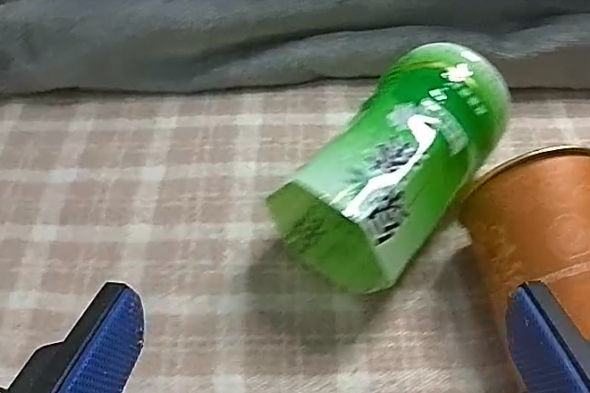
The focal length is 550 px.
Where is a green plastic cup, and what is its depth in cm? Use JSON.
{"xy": [354, 215], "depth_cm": 19.2}
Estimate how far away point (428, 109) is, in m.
0.229
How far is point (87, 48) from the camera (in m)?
0.289
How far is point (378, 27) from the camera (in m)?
0.325
